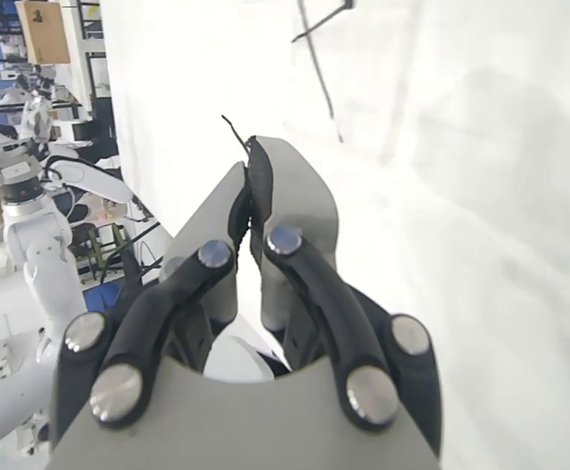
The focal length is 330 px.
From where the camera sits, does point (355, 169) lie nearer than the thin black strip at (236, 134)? yes
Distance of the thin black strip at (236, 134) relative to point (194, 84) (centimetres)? The distance from point (194, 84) to the thin black strip at (236, 134) is 10.5 centimetres.
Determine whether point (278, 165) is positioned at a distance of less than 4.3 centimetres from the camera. no
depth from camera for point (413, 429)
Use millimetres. The z-distance from the camera to point (413, 429) is 64 millimetres.
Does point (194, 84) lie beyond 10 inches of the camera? yes
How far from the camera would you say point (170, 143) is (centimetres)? Point (170, 143) has a depth from the camera of 48.3 centimetres.
